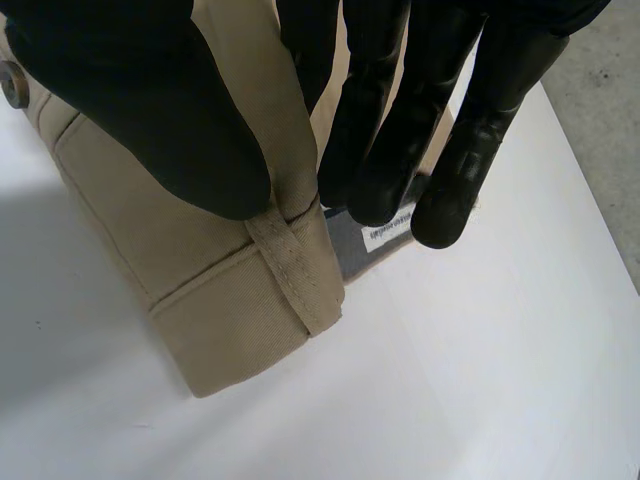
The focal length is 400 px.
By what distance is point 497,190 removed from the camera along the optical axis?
408 mm

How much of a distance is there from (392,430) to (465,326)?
110 mm

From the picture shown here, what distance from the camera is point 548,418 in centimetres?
34.4

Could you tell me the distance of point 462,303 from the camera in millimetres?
309

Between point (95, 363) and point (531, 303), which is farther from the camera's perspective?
point (531, 303)

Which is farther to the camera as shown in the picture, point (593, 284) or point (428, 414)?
point (593, 284)

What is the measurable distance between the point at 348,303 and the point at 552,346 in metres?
0.270

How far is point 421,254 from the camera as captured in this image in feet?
0.964

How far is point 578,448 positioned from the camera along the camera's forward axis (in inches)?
14.29

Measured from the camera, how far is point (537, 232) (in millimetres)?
442

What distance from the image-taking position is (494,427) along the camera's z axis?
11.50 inches

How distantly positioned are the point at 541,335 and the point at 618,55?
457 millimetres

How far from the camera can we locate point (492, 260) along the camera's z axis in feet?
1.180

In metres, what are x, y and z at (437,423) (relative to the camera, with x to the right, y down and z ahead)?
(0.079, 0.122, 0.256)

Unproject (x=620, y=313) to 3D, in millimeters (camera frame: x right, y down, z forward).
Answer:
(426, 108, 546)

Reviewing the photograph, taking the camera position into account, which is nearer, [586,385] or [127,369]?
[127,369]

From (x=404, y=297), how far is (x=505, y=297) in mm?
141

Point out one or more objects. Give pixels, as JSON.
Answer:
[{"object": "label", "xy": [385, 233]}, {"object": "waistband", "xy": [241, 290]}]
